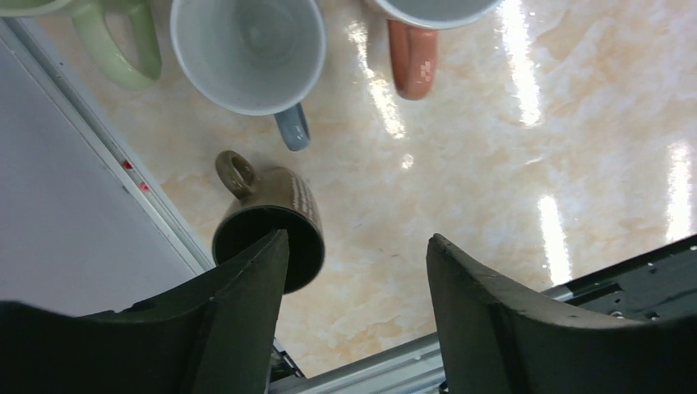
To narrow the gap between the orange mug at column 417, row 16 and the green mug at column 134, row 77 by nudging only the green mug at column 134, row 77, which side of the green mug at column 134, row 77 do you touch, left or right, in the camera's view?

left

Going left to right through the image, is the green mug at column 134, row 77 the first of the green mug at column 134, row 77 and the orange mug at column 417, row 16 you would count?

yes

